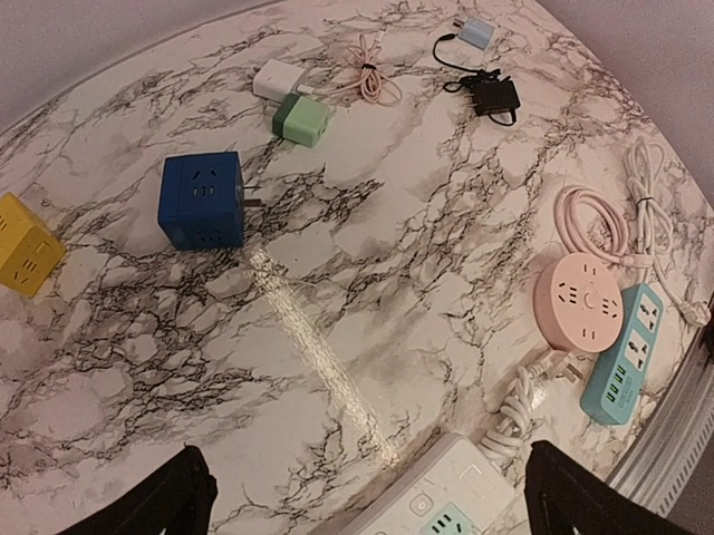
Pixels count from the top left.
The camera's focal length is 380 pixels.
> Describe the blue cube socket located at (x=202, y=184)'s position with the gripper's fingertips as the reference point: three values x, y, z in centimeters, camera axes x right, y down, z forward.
[-11.9, -11.9, 16.0]
